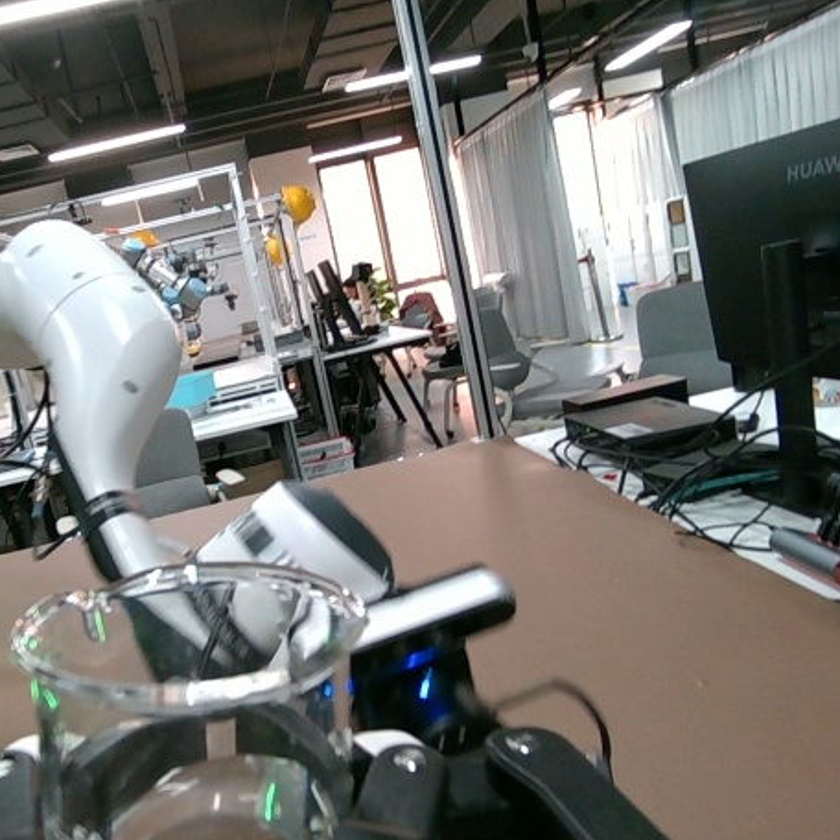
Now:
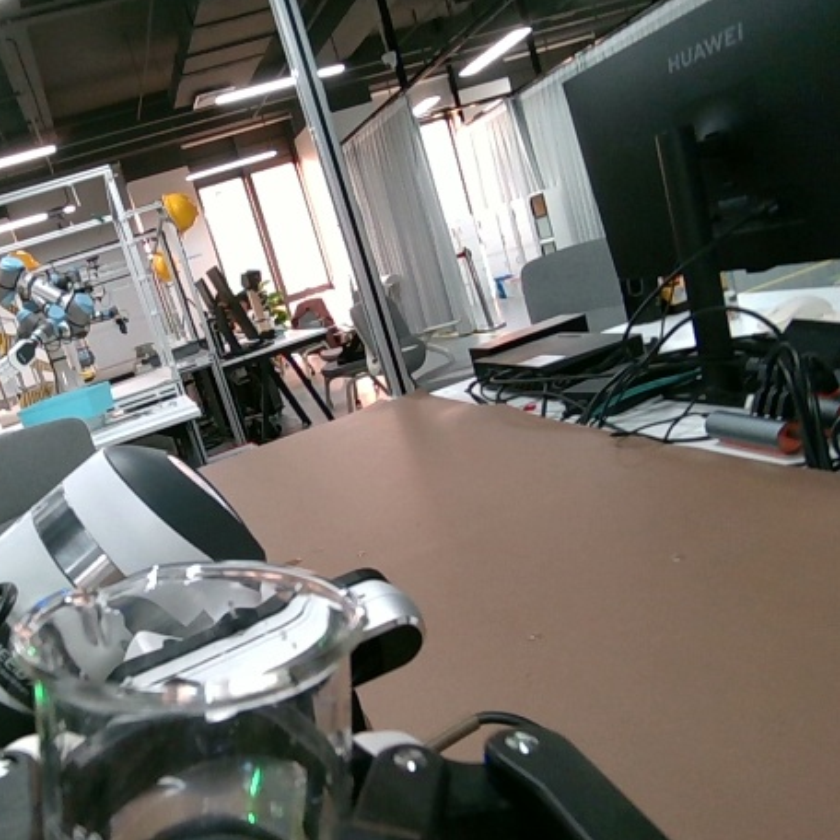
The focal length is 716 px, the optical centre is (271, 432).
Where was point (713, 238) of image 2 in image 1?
[812, 349]
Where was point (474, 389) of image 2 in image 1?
[559, 448]
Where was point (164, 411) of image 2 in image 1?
[263, 407]
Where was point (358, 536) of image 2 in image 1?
hidden
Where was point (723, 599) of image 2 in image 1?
[728, 736]
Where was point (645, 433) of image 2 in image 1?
[711, 535]
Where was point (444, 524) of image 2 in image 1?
hidden
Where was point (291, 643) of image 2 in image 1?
moved
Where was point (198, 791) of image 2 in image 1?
moved
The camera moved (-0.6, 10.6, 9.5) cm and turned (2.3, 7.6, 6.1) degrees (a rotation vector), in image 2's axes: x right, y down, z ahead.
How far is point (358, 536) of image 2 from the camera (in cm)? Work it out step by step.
In image 1: hidden, so can't triangulate
Depth ≈ 79.0 cm
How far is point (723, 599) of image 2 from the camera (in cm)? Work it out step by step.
In image 1: (728, 736)
Lens distortion: small
Corrected for the turn = (728, 736) rotated by (-2.3, -7.6, -6.1) degrees = (639, 704)
Shift in y = 704 − 599 = 105 px
Pixels from centre = 704 − 432 = 272 px
Depth = (focal length × move down − pixels from centre × move ahead) / shift = (716 × 10.6 − 272 × 9.5) / 105 = (7589.6 − 2584) / 105 = 5005.6 / 105 = 47.7 cm
